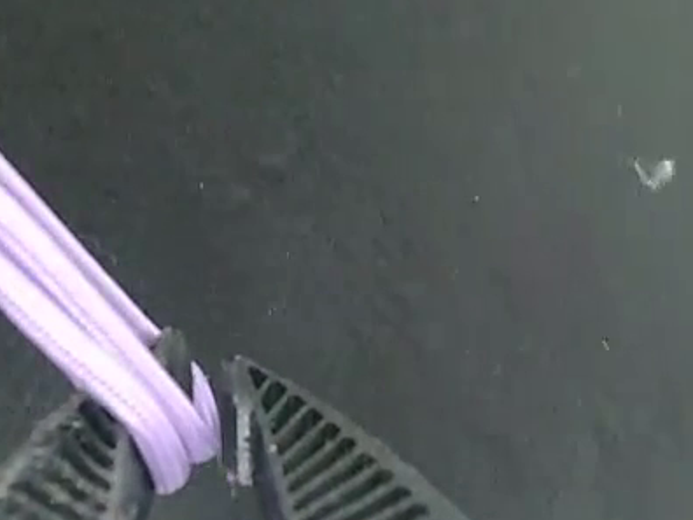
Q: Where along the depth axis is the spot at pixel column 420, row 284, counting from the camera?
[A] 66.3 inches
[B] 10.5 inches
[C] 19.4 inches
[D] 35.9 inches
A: [B]
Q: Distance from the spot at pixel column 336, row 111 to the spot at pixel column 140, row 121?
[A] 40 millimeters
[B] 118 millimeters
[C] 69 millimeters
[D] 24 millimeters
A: [C]
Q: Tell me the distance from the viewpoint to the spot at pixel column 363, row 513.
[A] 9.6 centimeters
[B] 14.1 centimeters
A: [A]
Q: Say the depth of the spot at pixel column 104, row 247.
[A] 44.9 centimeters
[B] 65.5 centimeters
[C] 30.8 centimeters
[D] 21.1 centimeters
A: [D]
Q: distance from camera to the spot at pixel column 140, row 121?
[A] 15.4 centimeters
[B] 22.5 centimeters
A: [B]
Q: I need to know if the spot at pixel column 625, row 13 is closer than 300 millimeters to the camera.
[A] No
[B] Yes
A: [A]
